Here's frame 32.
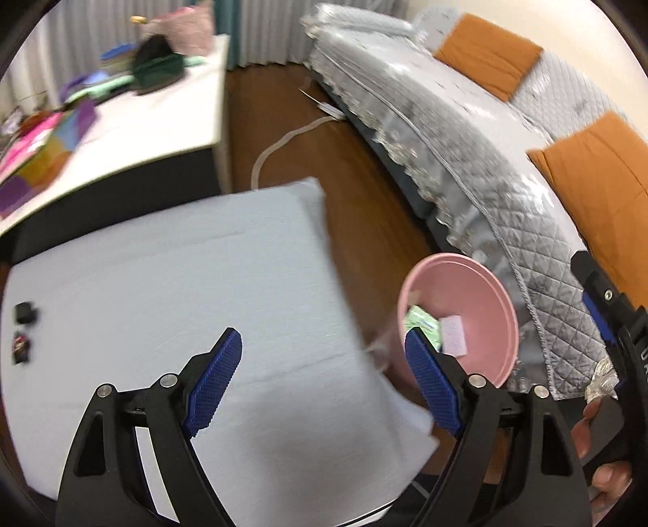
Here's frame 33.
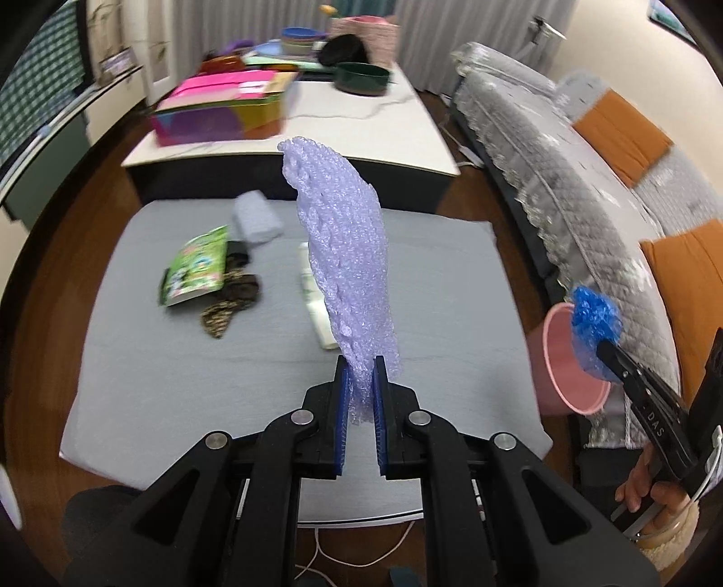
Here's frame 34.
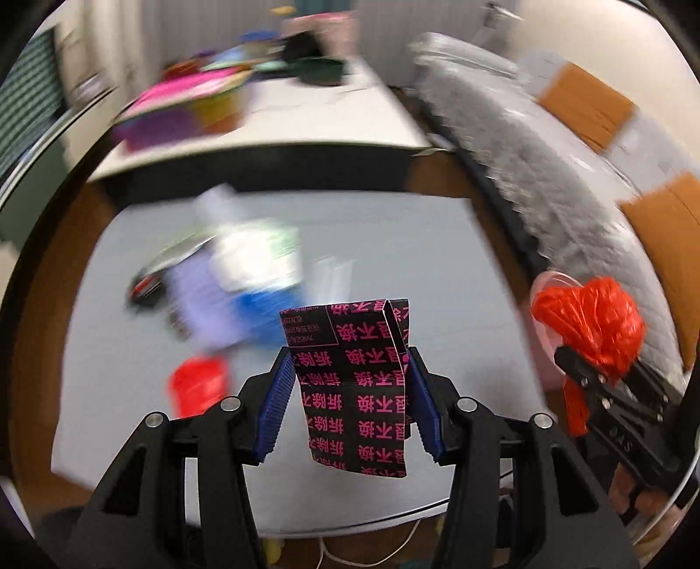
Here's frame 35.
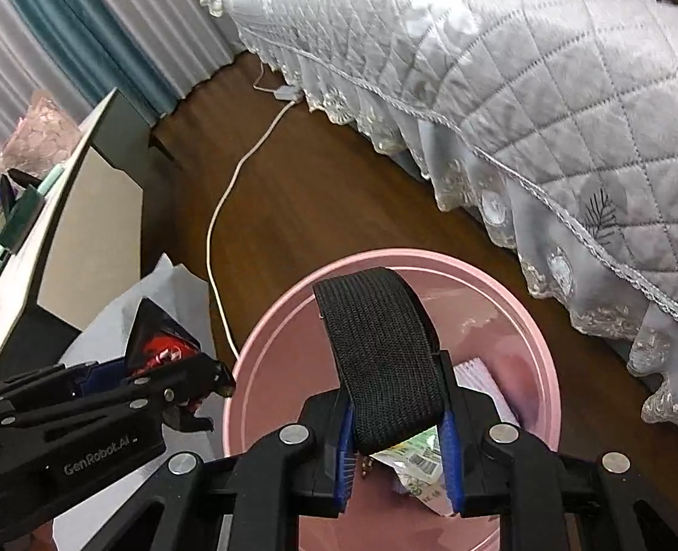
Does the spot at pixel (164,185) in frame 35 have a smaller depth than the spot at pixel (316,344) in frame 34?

No.

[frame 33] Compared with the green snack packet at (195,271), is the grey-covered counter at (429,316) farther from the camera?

Yes.

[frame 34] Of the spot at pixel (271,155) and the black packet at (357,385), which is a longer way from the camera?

The spot at pixel (271,155).

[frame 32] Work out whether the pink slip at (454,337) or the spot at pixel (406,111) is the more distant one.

The spot at pixel (406,111).

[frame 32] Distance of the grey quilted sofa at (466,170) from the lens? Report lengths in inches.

19.0 inches.

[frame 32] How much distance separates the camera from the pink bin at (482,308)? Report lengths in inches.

16.5 inches.

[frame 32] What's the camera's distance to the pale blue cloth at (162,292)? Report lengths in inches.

10.2 inches.

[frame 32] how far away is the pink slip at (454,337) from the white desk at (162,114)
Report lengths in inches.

27.5 inches.

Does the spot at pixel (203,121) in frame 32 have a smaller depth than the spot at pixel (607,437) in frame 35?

Yes.

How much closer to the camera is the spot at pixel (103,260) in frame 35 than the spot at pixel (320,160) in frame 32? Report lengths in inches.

12.1 inches.

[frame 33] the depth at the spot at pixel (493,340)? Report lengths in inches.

15.0 inches.

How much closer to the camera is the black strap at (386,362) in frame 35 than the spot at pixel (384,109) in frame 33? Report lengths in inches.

15.6 inches.

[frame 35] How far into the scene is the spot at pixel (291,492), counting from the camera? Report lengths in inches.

2.5 inches.

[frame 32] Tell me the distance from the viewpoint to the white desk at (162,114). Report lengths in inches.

11.5 inches.

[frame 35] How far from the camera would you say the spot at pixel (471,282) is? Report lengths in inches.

9.8 inches.

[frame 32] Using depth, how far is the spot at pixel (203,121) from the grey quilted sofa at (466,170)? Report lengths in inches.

21.3 inches.

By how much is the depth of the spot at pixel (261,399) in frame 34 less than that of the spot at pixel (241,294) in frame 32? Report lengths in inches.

7.9 inches.

